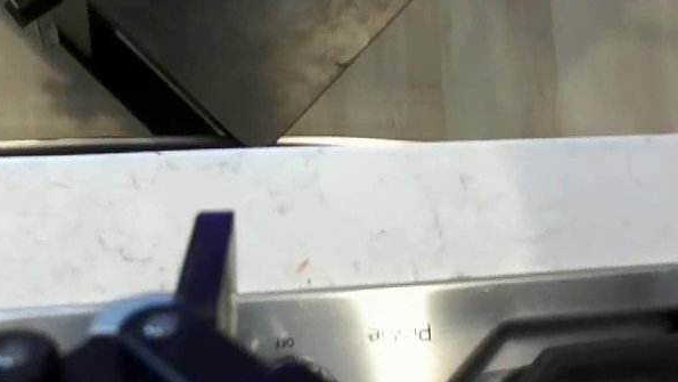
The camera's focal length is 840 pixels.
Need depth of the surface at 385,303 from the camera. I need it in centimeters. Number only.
41.6
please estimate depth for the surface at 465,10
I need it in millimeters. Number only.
1573
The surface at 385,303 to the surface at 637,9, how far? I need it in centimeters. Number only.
145.5
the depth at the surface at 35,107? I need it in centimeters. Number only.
128.5
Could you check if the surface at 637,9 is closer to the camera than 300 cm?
yes
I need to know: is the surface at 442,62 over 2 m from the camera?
no
